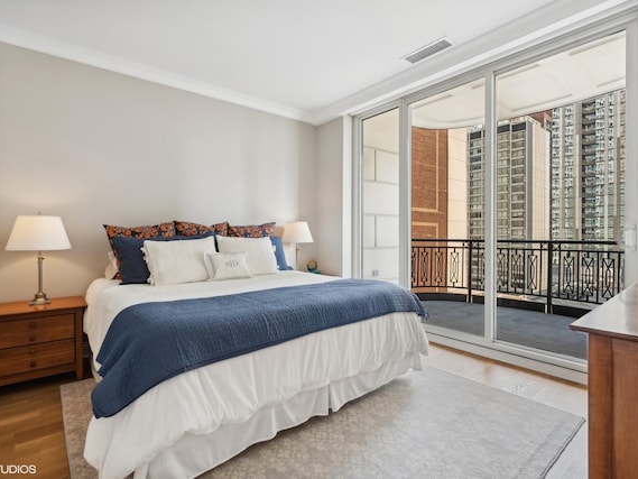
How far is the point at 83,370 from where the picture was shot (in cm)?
265

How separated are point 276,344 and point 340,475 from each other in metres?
0.65

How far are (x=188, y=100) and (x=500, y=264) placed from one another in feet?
12.4

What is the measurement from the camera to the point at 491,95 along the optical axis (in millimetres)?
3217

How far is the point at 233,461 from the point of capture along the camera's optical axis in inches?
66.9

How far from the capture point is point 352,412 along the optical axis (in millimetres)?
2193

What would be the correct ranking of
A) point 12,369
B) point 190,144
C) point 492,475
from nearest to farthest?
1. point 492,475
2. point 12,369
3. point 190,144

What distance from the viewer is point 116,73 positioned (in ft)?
10.5

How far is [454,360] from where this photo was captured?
10.4 ft

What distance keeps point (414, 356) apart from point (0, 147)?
3547 mm

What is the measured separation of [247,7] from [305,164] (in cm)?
236

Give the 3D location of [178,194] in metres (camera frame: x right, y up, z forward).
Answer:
(-1.44, 0.46, 3.56)

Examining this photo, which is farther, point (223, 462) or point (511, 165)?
point (511, 165)

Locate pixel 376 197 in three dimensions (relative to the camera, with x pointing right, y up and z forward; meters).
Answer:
(0.72, 0.53, 4.58)

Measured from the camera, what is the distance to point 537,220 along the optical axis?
3.40 metres

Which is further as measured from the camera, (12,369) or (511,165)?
(511,165)

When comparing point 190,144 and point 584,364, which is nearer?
point 584,364

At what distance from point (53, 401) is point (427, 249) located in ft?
13.6

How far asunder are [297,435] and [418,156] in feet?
11.3

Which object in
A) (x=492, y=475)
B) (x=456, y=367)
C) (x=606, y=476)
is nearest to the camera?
(x=606, y=476)

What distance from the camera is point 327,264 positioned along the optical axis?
4.63 m

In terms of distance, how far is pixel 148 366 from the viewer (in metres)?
1.39

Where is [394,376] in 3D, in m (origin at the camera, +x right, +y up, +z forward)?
(0.53, -0.97, 2.55)
